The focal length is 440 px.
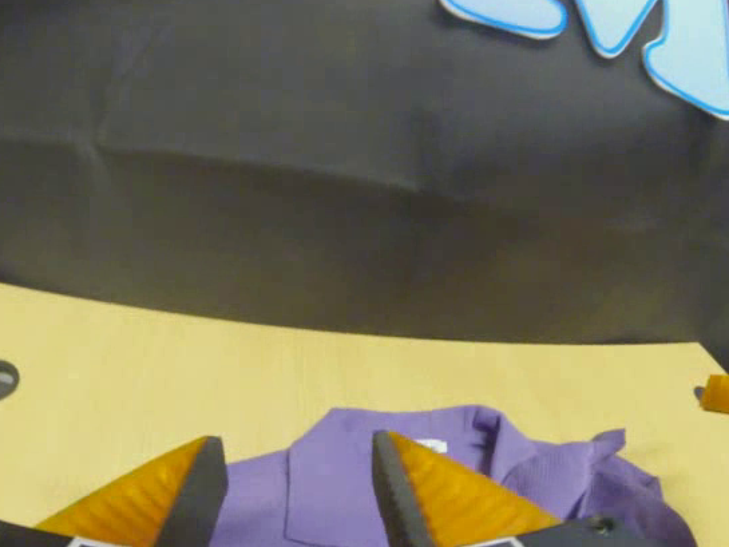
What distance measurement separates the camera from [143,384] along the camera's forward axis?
1.060ft

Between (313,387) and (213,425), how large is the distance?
104 millimetres

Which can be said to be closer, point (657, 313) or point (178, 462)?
point (178, 462)

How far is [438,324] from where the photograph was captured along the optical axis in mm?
497

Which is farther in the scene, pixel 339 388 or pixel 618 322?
pixel 618 322

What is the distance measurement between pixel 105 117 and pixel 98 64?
6.3cm

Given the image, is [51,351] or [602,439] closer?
[51,351]

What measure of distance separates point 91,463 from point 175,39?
41.4 centimetres

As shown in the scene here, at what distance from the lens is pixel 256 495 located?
248 mm

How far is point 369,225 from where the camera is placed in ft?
1.361

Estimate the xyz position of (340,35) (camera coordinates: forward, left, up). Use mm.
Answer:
(321, 14, 235)

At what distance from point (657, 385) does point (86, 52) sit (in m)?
0.837

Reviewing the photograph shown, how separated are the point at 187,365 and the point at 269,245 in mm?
156

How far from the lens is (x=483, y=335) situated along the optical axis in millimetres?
517

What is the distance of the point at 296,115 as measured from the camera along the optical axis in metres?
0.353

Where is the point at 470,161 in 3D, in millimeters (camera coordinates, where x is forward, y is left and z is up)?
(387, -103, 119)

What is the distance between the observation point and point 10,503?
0.176 meters

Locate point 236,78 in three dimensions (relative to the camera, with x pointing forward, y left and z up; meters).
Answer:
(0.332, 0.109, 0.198)

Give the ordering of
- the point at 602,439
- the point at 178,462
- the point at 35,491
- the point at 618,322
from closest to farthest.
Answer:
the point at 178,462
the point at 35,491
the point at 602,439
the point at 618,322

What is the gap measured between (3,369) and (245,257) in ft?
0.903

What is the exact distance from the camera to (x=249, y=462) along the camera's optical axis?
0.278 metres

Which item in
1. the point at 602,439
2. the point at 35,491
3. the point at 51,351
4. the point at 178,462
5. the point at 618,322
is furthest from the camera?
the point at 618,322

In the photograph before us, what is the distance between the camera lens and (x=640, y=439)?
0.390 metres
